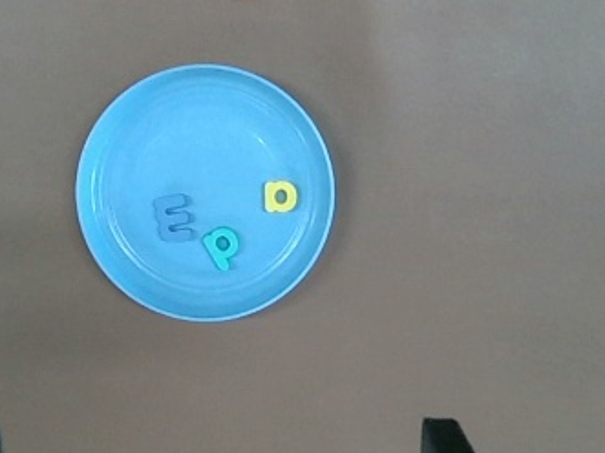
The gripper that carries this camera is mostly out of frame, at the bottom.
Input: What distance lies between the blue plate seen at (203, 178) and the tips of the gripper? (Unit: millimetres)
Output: 397
